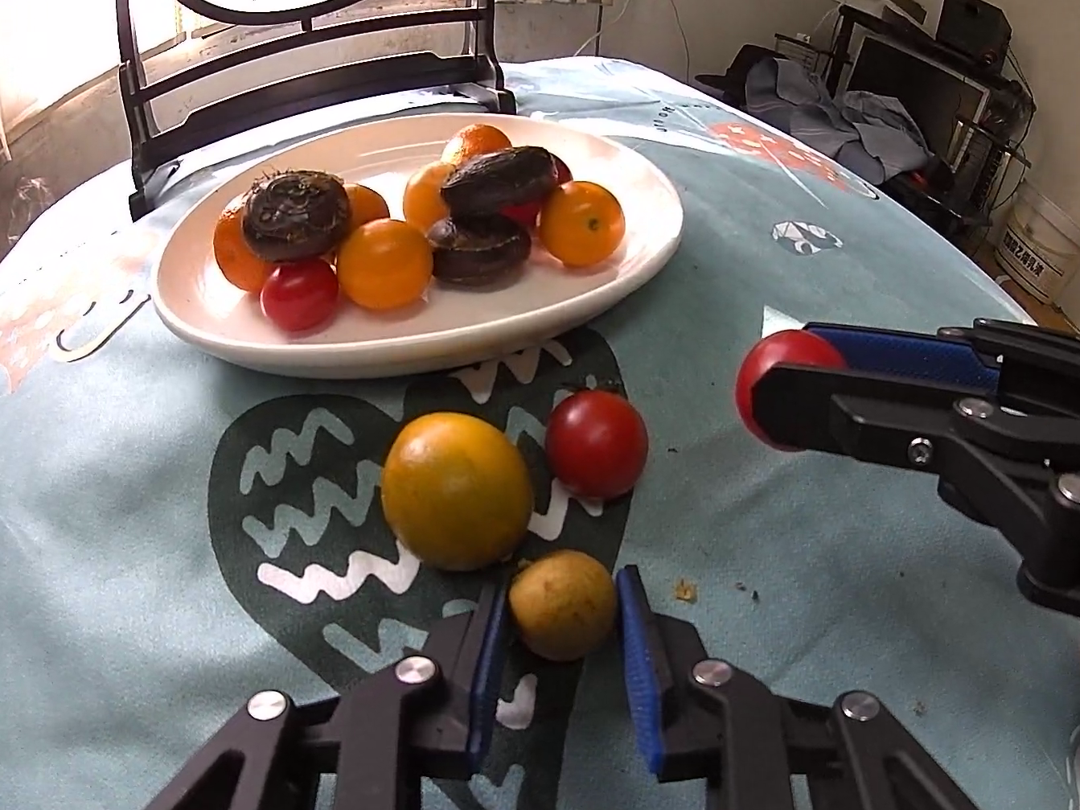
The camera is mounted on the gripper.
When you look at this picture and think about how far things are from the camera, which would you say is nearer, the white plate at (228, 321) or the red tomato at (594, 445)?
The red tomato

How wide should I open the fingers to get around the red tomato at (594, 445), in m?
0.029 metres

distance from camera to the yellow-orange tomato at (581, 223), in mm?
178 millimetres

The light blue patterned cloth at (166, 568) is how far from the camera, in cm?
11.5 centimetres

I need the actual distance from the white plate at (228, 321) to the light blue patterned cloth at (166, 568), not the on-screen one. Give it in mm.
103 millimetres

